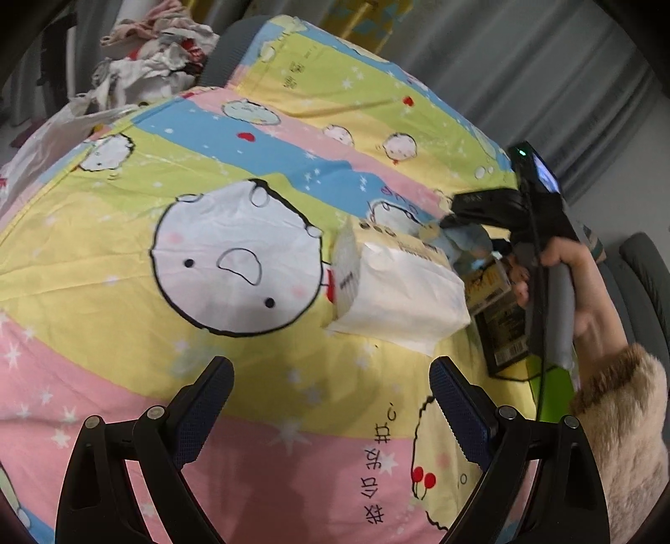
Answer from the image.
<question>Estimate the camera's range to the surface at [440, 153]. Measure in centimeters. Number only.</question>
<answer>48.6</answer>
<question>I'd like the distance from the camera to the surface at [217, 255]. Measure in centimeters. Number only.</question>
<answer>18.2</answer>
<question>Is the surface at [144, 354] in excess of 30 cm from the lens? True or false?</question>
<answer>False</answer>
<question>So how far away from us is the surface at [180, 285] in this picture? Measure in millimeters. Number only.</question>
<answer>154</answer>
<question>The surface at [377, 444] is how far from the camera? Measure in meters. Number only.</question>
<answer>0.158</answer>
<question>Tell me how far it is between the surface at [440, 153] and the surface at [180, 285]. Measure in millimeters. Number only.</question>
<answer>563</answer>
